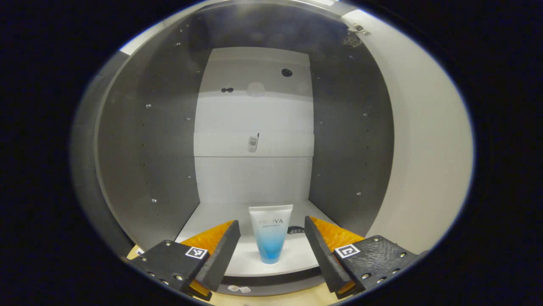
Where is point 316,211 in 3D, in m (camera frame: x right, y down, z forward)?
(0.141, 0.194, 0.369)

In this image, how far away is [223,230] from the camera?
111 millimetres

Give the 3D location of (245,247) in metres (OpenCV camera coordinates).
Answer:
(-0.050, 0.211, 0.213)

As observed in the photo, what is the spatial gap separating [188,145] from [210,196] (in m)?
0.197

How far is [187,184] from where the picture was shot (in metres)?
0.319

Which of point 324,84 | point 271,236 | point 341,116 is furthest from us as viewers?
point 324,84

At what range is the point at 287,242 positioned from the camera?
232 mm

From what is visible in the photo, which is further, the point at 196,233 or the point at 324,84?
the point at 324,84

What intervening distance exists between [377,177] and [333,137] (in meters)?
0.176

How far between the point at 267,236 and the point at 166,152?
0.834 ft

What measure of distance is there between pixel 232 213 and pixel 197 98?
42.3 cm

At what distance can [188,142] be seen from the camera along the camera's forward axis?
33.4 cm

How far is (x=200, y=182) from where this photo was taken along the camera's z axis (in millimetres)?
389

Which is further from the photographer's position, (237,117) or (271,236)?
(237,117)

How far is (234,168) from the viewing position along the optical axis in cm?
40.1

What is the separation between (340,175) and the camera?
29.1 cm

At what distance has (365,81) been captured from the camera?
17.8cm

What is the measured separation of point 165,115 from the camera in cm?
19.8

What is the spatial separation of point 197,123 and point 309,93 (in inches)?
15.76

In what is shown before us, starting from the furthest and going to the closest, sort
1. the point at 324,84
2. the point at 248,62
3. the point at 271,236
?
1. the point at 248,62
2. the point at 324,84
3. the point at 271,236

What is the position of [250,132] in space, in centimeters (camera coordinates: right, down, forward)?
(-6.2, -7.8, 40.1)

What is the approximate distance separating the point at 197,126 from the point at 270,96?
0.261 m

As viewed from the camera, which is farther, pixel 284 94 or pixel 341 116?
pixel 284 94
